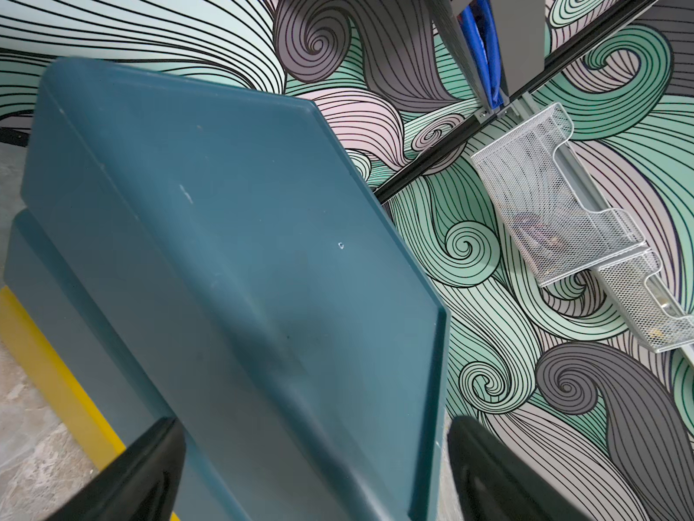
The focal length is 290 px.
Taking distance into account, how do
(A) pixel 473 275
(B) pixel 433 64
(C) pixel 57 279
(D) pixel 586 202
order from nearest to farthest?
(C) pixel 57 279, (B) pixel 433 64, (D) pixel 586 202, (A) pixel 473 275

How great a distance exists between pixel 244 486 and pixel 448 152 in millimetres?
749

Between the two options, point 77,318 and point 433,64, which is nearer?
point 77,318

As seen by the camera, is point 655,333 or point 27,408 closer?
point 27,408

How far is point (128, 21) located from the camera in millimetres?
258

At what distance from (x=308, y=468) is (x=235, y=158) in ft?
0.407

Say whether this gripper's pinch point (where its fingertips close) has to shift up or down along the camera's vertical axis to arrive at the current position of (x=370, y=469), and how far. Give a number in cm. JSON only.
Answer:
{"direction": "down", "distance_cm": 2.2}

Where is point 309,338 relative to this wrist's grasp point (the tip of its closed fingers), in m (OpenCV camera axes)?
(-0.006, -0.022, 0.023)

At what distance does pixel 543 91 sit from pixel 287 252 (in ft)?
2.438

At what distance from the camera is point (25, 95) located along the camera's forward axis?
0.845ft

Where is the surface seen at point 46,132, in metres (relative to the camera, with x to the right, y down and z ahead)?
(-0.110, -0.044, 0.096)

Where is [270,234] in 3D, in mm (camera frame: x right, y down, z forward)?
(-35, -11, 129)

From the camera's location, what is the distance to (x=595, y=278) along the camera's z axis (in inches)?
24.45

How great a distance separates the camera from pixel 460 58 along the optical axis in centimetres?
27.6

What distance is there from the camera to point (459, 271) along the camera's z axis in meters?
0.740

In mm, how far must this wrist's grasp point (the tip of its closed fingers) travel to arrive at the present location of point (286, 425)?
11

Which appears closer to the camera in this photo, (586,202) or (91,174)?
(91,174)

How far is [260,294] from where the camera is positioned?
0.108 m

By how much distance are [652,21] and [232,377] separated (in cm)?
85.8

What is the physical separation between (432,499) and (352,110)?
505 mm

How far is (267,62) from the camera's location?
36.1 cm

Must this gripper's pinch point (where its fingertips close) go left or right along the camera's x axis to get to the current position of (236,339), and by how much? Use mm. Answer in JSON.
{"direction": "left", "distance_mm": 28}

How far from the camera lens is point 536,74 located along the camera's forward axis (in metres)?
0.337

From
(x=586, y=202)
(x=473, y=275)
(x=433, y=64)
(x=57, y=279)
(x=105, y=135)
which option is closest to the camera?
(x=105, y=135)

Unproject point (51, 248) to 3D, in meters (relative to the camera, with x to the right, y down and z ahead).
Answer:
(-0.140, -0.005, 0.124)

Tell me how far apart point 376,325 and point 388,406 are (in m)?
0.039

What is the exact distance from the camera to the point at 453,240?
29.31 inches
